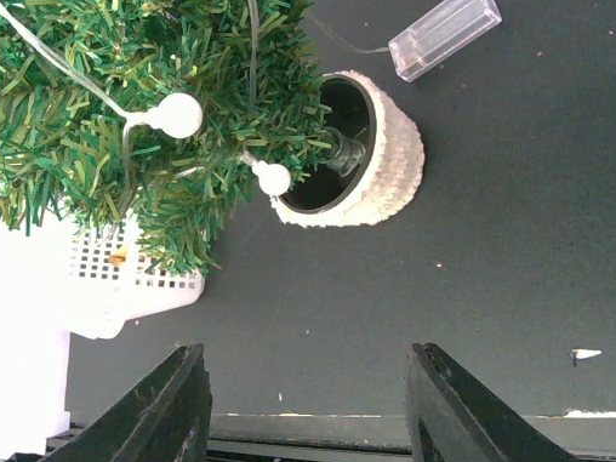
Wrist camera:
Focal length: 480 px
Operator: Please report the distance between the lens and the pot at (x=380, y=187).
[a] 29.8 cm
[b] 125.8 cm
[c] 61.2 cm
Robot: a
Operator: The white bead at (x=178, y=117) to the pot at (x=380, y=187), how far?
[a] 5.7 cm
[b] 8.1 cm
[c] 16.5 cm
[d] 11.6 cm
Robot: c
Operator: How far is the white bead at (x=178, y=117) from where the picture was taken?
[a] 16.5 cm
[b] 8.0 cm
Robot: a
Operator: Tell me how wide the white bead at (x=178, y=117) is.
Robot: 1.6 cm
